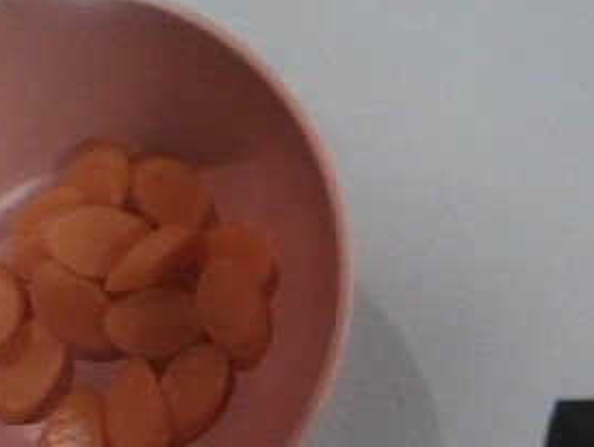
the spot at (215, 218) camera range: 271 millimeters.
the spot at (111, 209) range from camera: 264 millimeters.
viewer distance to the spot at (113, 103): 271 millimeters.
the spot at (313, 244) to the spot at (113, 103) straight line: 69 millimeters.
distance between the spot at (215, 218) and the spot at (421, 419): 72 millimeters.
camera-to-spot at (313, 244) distance: 240 millimeters.
